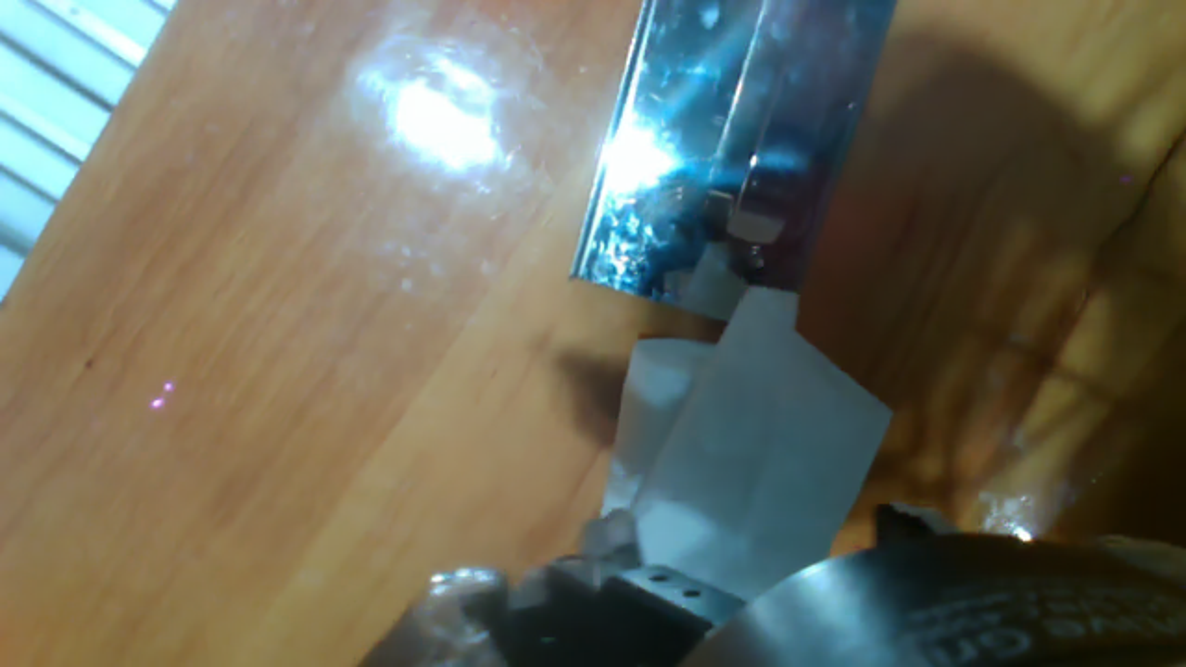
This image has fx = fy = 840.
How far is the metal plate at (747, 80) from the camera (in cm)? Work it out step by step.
Real size: about 9.8 cm
Opposite edges: (617, 105), (837, 169)
Apparent size = sqrt((837 - 617)^2 + (169 - 105)^2) = 229 px
Distance = focal length * real size / apparent size = 840 * 9.8 / 229 = 35.9 cm
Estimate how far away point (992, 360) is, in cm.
38.9
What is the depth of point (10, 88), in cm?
33.6
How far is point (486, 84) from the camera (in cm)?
34.9
